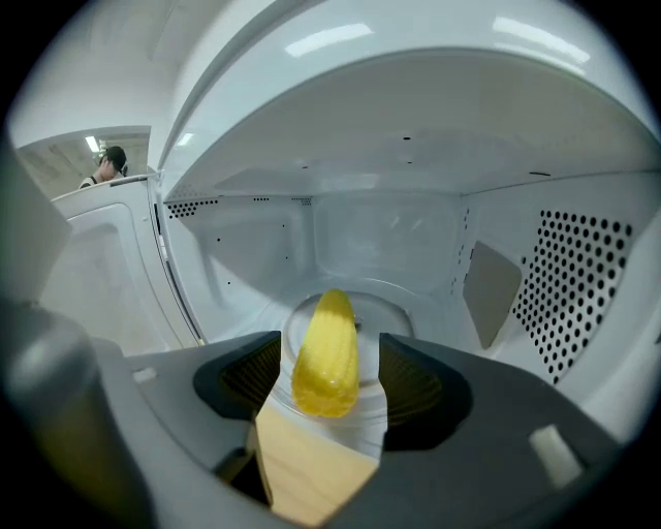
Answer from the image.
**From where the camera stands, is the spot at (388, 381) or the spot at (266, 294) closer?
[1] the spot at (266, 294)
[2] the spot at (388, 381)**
[2]

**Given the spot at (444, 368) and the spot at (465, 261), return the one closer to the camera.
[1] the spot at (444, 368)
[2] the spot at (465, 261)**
[1]

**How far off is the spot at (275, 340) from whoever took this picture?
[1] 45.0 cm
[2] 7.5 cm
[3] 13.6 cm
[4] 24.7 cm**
[2]

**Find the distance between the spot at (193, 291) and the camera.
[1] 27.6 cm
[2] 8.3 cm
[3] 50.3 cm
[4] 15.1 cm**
[4]

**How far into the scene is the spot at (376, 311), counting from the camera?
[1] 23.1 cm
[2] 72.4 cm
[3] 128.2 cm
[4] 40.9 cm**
[1]

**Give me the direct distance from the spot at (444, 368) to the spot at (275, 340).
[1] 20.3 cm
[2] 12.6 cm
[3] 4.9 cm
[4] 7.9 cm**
[4]

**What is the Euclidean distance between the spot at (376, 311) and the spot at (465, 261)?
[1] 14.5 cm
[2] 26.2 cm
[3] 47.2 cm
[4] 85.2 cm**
[1]

